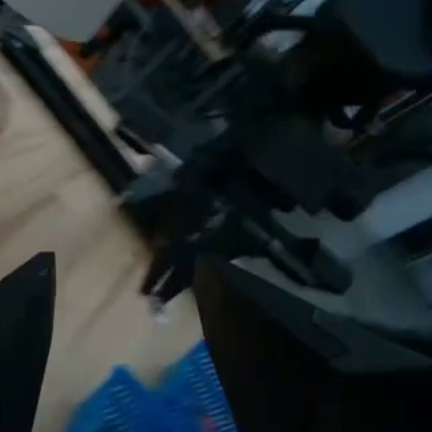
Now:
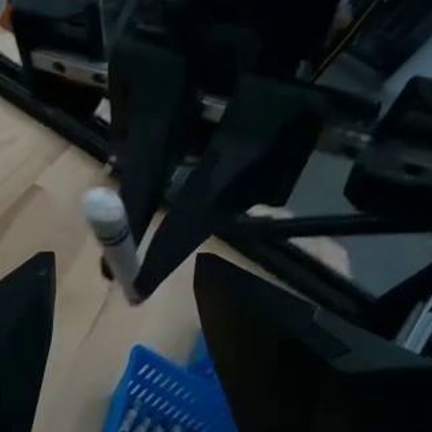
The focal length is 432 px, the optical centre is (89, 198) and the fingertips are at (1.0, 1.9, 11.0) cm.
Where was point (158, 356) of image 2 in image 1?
[134, 378]
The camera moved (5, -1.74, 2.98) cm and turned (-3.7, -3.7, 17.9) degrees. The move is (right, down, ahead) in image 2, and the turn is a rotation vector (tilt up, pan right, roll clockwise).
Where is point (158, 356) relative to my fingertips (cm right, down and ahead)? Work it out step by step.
Match in image 1: (134, 378)
Lens distortion: small
Corrected for the turn = (134, 378) rotated by (3.7, 3.7, -17.9) degrees = (209, 322)
Disparity in x = 209 - 158 = 51 px
Pixels from centre = 209 - 89 = 120 px
Depth = (focal length × move right - pixels from centre × move ahead) / disparity = (432 × 5 - 120 × 2.98) / 51 = (2160 - 357.6) / 51 = 1802.4 / 51 = 35.3 cm
Right of the camera = (x - centre x) × depth / focal length = (158 - 89) × 35.3 / 432 = 5.6 cm
Down from the camera = (y - centre y) × depth / focal length = (356 - 198) × 35.3 / 432 = 12.9 cm
Offset = (right, down, depth) - fingertips = (5.6, 12.9, 35.3) - (1.0, 1.9, 11.0) = (4.6, 11.0, 24.3) cm
Is that point where the fingertips would close? no
